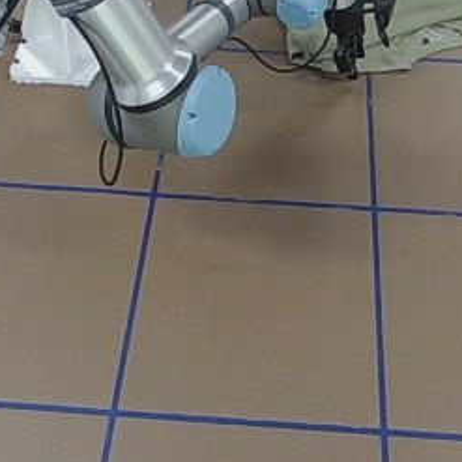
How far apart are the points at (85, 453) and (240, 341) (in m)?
0.28
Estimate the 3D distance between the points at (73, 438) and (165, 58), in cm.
56.2
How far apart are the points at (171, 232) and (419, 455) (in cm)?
54.2
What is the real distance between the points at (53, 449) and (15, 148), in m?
0.59
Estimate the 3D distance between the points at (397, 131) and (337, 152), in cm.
13.3
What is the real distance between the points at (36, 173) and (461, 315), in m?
0.79
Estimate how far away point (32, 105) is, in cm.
139.1
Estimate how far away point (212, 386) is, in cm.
104.9
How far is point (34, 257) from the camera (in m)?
1.18
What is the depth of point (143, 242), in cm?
119.7
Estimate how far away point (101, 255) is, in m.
1.18
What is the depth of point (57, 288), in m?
1.15
